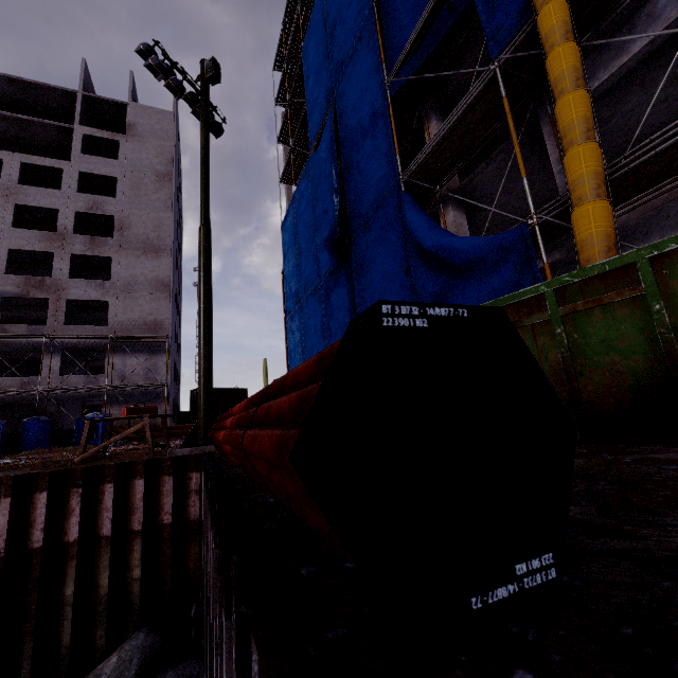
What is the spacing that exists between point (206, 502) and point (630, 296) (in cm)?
538

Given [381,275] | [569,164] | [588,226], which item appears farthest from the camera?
[381,275]

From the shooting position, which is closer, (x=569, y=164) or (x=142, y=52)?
(x=569, y=164)

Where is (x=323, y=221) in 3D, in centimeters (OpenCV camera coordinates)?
(-79, -599, 1736)

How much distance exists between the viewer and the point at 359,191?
46.2ft

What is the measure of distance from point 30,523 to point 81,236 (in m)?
30.6

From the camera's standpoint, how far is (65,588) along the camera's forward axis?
229 inches

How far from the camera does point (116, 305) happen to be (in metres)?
28.5

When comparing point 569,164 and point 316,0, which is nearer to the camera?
point 569,164

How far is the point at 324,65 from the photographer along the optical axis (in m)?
18.1

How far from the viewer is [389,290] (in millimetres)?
11875

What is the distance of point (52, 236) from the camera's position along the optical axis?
2797 centimetres

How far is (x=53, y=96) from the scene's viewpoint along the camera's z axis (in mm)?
31938

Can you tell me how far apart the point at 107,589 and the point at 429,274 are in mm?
9951

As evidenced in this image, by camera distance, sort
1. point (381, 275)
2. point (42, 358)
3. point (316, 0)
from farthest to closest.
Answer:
point (42, 358) → point (316, 0) → point (381, 275)

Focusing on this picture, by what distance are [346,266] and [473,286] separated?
7966mm

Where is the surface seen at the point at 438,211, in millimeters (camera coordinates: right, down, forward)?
(3693, -4760, 12641)

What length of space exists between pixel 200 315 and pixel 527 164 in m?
10.6

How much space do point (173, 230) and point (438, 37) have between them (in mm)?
28564

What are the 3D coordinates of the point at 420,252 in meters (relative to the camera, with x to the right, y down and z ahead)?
(2.47, -2.63, 10.32)

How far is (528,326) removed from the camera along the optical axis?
389 centimetres

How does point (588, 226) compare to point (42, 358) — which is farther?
point (42, 358)

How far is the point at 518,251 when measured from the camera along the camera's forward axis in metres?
7.02
